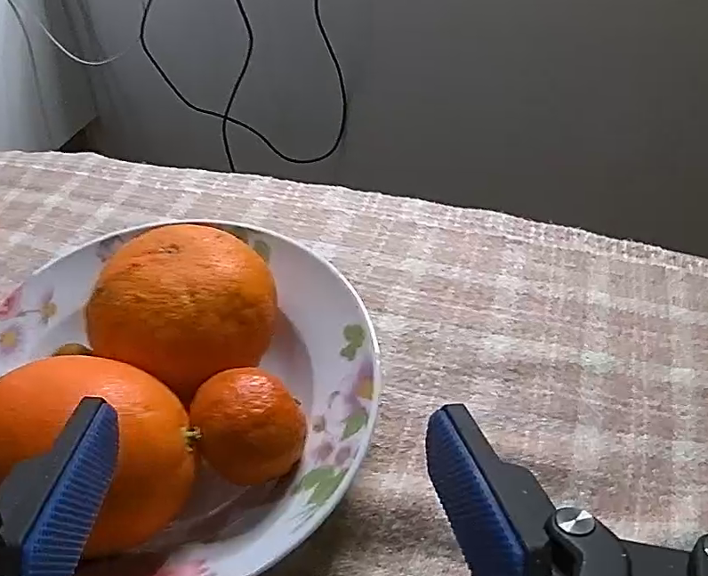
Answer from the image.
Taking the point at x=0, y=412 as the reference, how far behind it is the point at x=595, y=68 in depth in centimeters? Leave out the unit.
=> 34.7
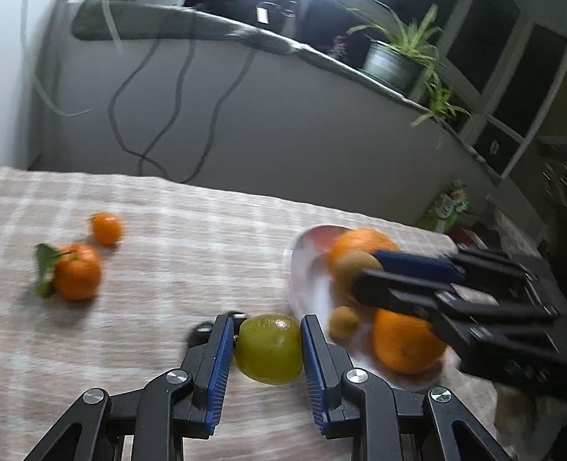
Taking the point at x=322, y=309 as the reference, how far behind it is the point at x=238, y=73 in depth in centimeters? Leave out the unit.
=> 23.7
